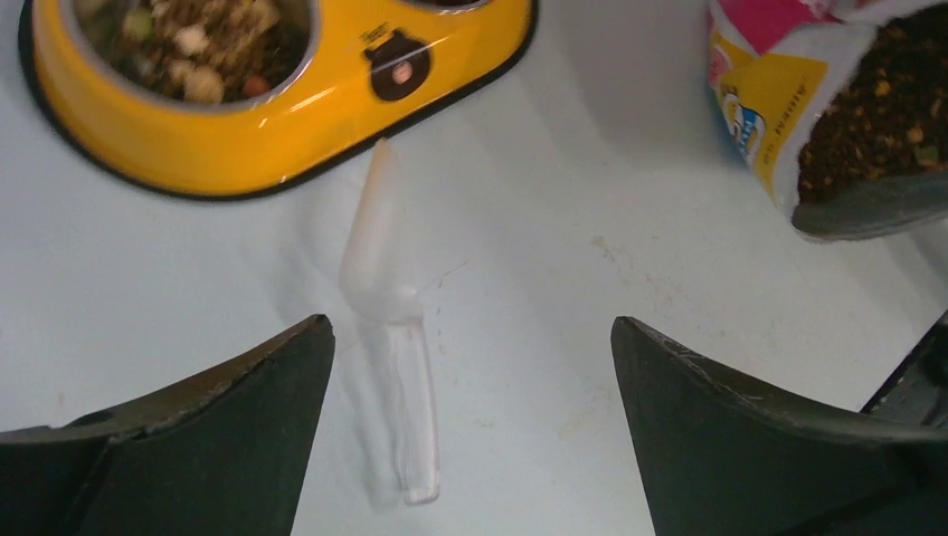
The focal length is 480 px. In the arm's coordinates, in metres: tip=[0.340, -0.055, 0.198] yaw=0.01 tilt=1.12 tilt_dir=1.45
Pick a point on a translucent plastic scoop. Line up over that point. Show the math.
Translucent plastic scoop: pixel (377, 270)
Spot straight below the gripper: (398, 354)
Offset right in the picture: about -0.017 m
Offset up in the picture: about 0.057 m
Picture right, in the arm's axes = (cos(yaw), sin(yaw)) = (cos(0.01), sin(0.01)) = (1.000, 0.010)
Picture up, in the arm's axes = (-sin(yaw), cos(yaw)) = (-0.010, 1.000)
Move = offset right * picture right + offset up * picture up = -0.017 * (1.000, 0.010) + 0.057 * (-0.010, 1.000) = (-0.018, 0.057) m
Target = tip + move = (0.340, -0.055) + (-0.018, 0.057) = (0.322, 0.002) m
Length of the move = sqrt((-0.018)^2 + 0.057^2) = 0.060 m
Lined up to begin with (within 0.02 m)? 0.060 >= 0.02, so no
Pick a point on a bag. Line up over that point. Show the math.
Bag: pixel (827, 67)
Spot straight below the gripper: (398, 354)
Offset right in the picture: about 0.247 m
Offset up in the picture: about 0.174 m
Picture right, in the arm's axes = (cos(yaw), sin(yaw)) = (cos(0.01), sin(0.01)) = (1.000, 0.010)
Picture up, in the arm's axes = (-sin(yaw), cos(yaw)) = (-0.010, 1.000)
Move = offset right * picture right + offset up * picture up = 0.247 * (1.000, 0.010) + 0.174 * (-0.010, 1.000) = (0.245, 0.176) m
Target = tip + move = (0.340, -0.055) + (0.245, 0.176) = (0.585, 0.121) m
Length of the move = sqrt(0.245^2 + 0.176^2) = 0.302 m
Lined up to begin with (within 0.02 m)? 0.302 >= 0.02, so no
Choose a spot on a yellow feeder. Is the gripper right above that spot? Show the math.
Yellow feeder: pixel (403, 55)
Spot straight below the gripper: (398, 354)
Offset right in the picture: about -0.009 m
Offset up in the picture: about 0.199 m
Picture right, in the arm's axes = (cos(yaw), sin(yaw)) = (cos(0.01), sin(0.01)) = (1.000, 0.010)
Picture up, in the arm's axes = (-sin(yaw), cos(yaw)) = (-0.010, 1.000)
Move = offset right * picture right + offset up * picture up = -0.009 * (1.000, 0.010) + 0.199 * (-0.010, 1.000) = (-0.011, 0.199) m
Target = tip + move = (0.340, -0.055) + (-0.011, 0.199) = (0.329, 0.144) m
Length of the move = sqrt((-0.011)^2 + 0.199^2) = 0.199 m
Lined up (within 0.02 m)? 0.199 >= 0.02, so no
